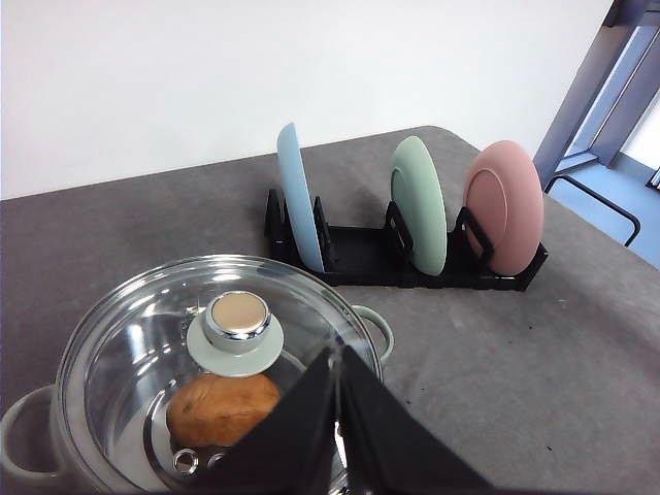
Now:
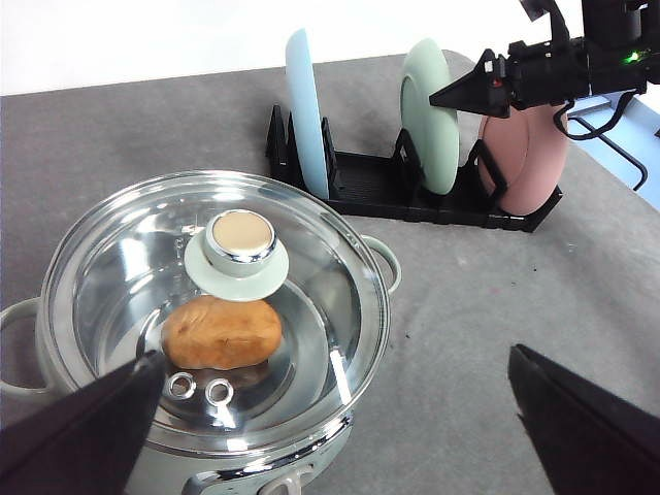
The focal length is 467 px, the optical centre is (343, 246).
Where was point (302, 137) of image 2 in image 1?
[296, 218]
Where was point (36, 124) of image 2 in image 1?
[51, 220]
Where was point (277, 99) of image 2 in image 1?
[274, 182]
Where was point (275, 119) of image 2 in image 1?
[272, 202]
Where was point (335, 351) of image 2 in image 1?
hidden
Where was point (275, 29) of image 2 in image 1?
[270, 120]
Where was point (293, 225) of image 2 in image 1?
[289, 299]
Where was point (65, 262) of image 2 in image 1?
[77, 350]
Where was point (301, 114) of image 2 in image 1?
[293, 198]
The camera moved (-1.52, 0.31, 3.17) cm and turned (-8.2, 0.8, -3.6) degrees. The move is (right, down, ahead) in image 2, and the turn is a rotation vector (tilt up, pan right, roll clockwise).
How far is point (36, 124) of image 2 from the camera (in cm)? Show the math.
Same point in image 1: (51, 220)
Lens distortion: small
Corrected for the turn = (51, 220) rotated by (8.2, -0.8, 3.6) degrees = (40, 132)
Shift in y = 132 - 124 = 8 px, too small to triangulate
Estimated depth ≈ 59.5 cm
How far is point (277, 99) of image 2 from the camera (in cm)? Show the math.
Same point in image 1: (274, 182)
Lens distortion: small
Corrected for the turn = (274, 182) rotated by (8.2, -0.8, 3.6) degrees = (271, 107)
Shift in y = 107 - 99 = 8 px, too small to triangulate
Estimated depth ≈ 78.2 cm
